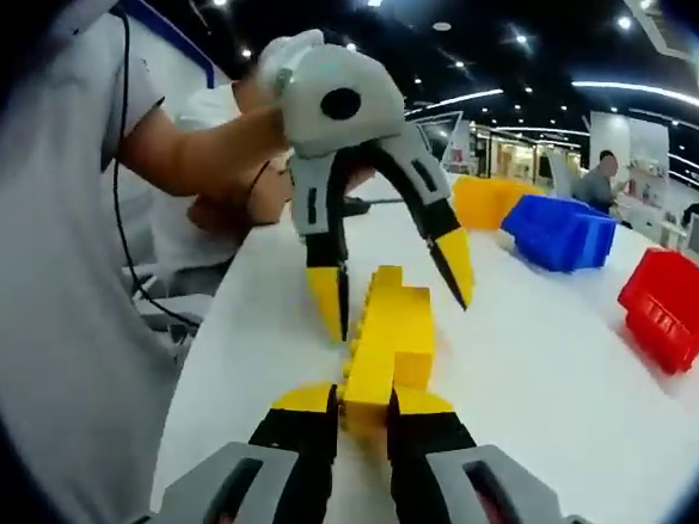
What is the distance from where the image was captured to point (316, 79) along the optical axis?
105 mm

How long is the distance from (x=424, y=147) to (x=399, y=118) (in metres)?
0.03

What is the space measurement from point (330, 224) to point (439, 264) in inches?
2.87

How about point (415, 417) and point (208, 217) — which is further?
point (208, 217)

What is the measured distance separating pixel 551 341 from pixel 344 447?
16.5 centimetres

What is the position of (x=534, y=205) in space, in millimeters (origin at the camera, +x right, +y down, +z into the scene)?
(273, -86, 294)

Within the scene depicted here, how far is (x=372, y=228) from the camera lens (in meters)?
0.40

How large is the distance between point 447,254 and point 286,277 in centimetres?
17.0

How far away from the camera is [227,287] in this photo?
0.791 feet

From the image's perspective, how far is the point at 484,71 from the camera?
9.168ft

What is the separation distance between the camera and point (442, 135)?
22.66 inches

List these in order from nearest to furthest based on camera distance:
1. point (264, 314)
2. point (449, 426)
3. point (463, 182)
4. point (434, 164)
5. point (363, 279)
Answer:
point (449, 426) → point (434, 164) → point (264, 314) → point (363, 279) → point (463, 182)

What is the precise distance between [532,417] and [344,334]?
130 millimetres

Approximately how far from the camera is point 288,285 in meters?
0.24

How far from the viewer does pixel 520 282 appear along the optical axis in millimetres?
222

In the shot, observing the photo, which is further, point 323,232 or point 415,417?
point 323,232

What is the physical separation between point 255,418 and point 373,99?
0.18 metres

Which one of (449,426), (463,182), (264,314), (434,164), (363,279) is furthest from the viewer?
(463,182)

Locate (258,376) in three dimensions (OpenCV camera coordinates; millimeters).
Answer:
(-57, 70, 138)

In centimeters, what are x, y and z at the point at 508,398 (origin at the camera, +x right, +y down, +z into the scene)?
(9.0, 7.8, 10.8)

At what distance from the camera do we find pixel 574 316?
15.9 cm

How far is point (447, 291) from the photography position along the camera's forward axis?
0.22 meters

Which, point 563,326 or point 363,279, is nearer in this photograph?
point 563,326
